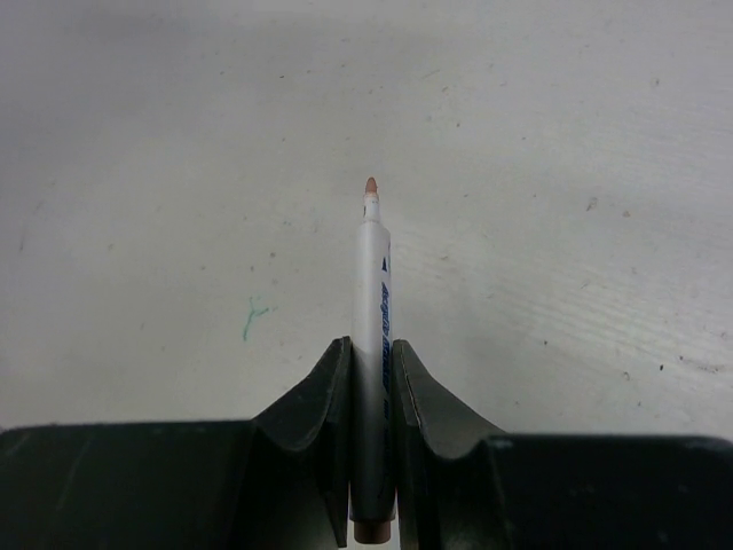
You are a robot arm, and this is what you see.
Query: Of the two, the point at 368,80 and the point at 26,207, which one is farther back?
Result: The point at 26,207.
Query: Is it the point at 665,37 or the point at 159,154 that's closer to the camera?
Result: The point at 665,37.
Query: camera distance: the point at 226,31 less than the point at 292,323? Yes or no?
Result: No.
Query: Taking depth into account, what's the distance between the point at 226,31 and the point at 292,323? In inches, please.
Result: 8.7in.
Query: Estimate the camera's range to the point at 324,198. In inches, please.
Result: 10.2in.
Query: Work out how far the point at 368,80 is from the point at 26,207. In inches, please.
Result: 11.6in.
